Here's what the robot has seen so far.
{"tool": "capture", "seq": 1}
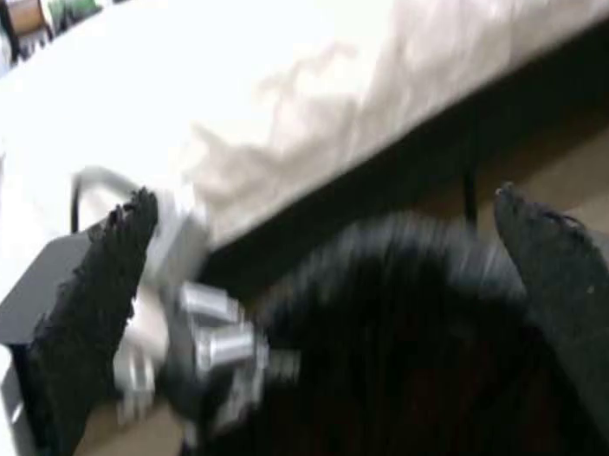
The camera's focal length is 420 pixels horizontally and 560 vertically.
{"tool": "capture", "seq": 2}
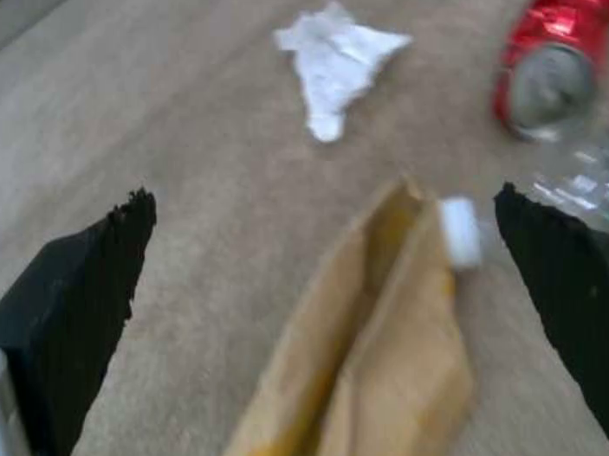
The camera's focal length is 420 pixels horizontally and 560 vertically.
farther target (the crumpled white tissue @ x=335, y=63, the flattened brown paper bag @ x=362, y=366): the crumpled white tissue
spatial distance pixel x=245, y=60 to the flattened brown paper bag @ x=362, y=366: 28 centimetres
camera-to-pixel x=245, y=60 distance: 42 centimetres
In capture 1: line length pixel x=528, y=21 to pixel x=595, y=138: 67 centimetres
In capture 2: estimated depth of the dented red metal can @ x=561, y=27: 27 centimetres
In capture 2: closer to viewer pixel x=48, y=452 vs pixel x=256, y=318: pixel x=48, y=452
